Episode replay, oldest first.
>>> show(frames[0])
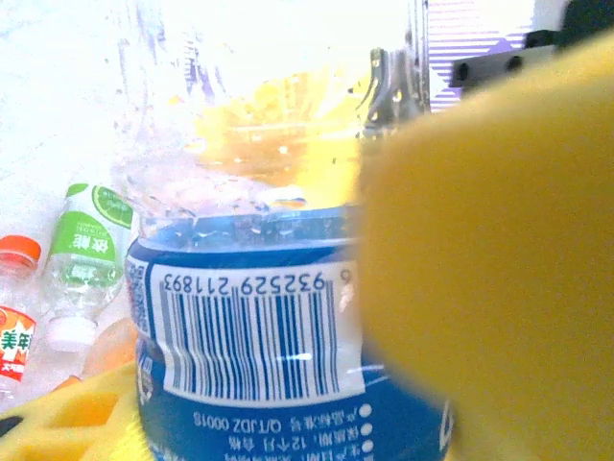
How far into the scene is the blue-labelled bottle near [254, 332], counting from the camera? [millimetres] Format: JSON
{"result_mm": 57}

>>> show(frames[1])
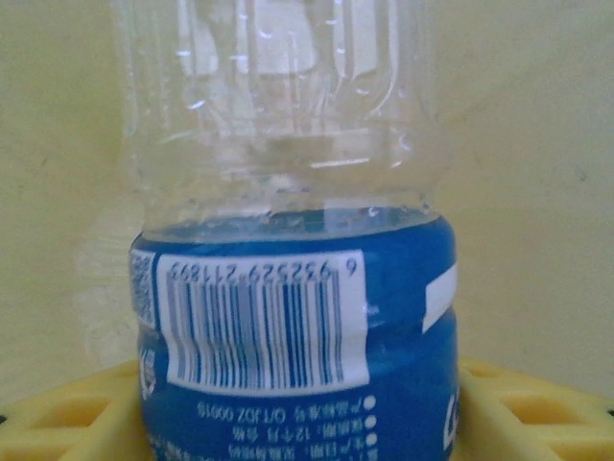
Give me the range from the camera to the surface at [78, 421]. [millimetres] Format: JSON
{"result_mm": 70}

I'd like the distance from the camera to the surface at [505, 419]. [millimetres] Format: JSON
{"result_mm": 60}

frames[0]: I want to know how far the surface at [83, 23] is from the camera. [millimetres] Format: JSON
{"result_mm": 505}

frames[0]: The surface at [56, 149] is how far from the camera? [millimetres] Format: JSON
{"result_mm": 392}

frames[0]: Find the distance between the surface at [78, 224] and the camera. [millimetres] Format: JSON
{"result_mm": 311}

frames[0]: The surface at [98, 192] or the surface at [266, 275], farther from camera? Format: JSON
{"result": "surface at [98, 192]"}

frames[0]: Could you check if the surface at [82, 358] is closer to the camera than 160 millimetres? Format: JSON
{"result": false}

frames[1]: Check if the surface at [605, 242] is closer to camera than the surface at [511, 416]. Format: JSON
{"result": false}

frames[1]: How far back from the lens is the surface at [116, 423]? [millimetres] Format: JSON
{"result_mm": 61}

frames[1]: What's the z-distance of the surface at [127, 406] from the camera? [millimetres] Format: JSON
{"result_mm": 66}

